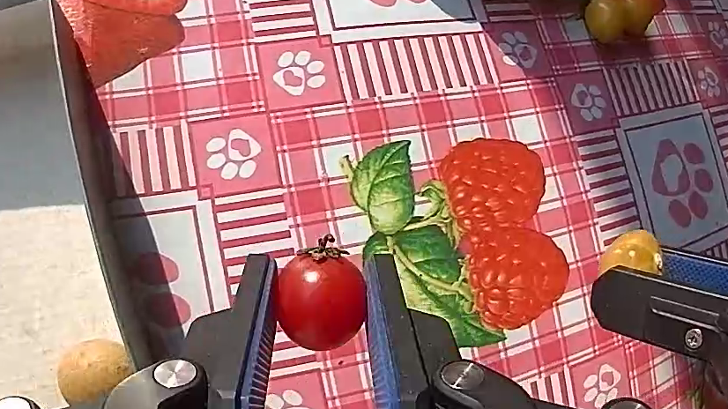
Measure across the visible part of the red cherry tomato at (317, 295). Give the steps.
Physical size: about 2.1 cm
Edges: (289, 262), (352, 337)
Size in the image = sqrt((352 - 289)^2 + (337 - 262)^2) = 98 px
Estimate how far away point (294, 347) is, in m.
0.17
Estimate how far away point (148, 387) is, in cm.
7.3
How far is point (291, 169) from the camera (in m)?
0.19
